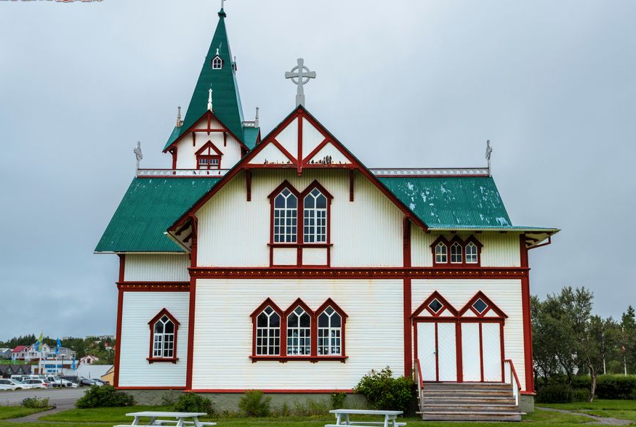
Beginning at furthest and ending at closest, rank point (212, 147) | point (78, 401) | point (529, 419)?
point (212, 147), point (78, 401), point (529, 419)

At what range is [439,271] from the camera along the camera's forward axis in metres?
24.2

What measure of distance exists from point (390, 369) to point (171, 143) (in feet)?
70.8

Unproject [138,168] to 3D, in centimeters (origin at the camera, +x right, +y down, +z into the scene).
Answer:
(-824, -209, 3193)

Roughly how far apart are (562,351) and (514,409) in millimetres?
14145

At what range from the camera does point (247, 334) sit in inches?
943

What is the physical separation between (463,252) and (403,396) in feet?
17.9

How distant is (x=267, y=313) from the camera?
2414cm

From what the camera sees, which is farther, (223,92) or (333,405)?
(223,92)

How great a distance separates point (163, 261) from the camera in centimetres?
2829

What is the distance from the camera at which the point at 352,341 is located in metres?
23.9

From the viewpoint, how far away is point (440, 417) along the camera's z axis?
2135 cm

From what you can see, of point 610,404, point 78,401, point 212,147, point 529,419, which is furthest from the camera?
point 212,147

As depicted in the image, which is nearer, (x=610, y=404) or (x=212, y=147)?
(x=610, y=404)

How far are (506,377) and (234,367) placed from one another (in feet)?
30.3

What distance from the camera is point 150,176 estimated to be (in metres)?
32.0

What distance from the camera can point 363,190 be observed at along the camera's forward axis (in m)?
24.8

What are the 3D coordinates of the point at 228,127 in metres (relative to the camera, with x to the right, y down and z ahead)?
(-5.14, -4.95, 39.93)

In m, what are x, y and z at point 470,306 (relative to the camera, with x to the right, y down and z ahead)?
(5.29, 3.24, 24.11)

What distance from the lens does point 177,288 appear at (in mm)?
27965

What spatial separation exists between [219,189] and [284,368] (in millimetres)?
6621

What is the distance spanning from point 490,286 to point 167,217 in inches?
547

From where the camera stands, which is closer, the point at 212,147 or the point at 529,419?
the point at 529,419
